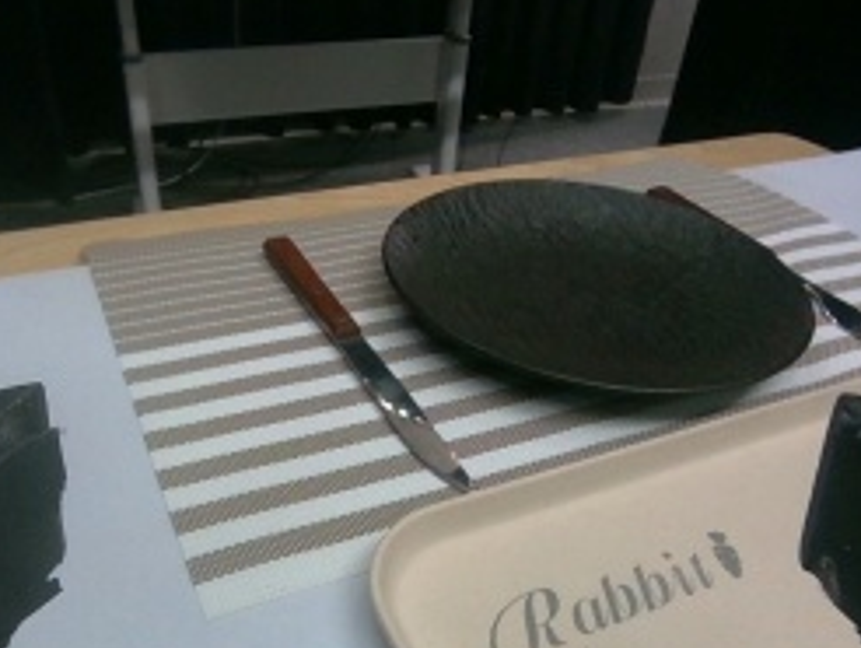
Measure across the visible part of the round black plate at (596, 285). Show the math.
Real size ≈ 20.3 cm
Opposite edges: (388, 272), (810, 301)
Size in pixels = sqrt((810 - 388)^2 + (301 - 272)^2) = 423 px
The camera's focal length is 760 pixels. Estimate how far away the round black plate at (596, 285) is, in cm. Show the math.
Depth = focal length * real size / size in pixels = 760 * 20.3 / 423 = 36.5 cm
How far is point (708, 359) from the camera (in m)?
0.337
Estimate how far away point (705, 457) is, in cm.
29.8
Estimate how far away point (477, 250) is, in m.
0.410
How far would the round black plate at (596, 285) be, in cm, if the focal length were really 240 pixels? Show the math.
Depth = focal length * real size / size in pixels = 240 * 20.3 / 423 = 11.5 cm
